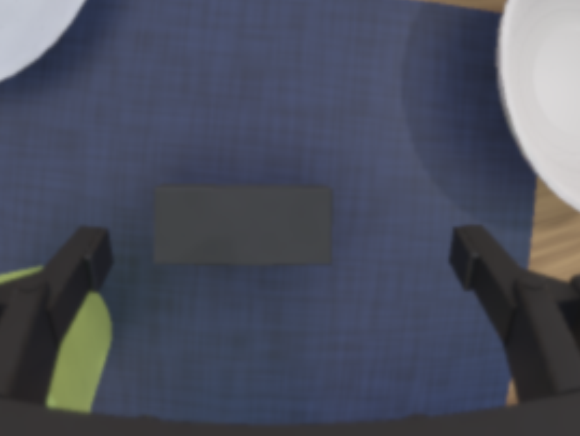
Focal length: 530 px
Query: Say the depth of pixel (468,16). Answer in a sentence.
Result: Pixel (468,16) sits about 23.6 cm away.
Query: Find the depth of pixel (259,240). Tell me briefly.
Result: About 20.9 cm from the camera.
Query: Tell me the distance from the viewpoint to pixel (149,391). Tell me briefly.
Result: 24.4 cm.
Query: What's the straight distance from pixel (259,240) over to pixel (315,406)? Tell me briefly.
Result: Straight line: 9.9 cm.
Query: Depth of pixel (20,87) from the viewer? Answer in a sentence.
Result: It's 22.1 cm away.
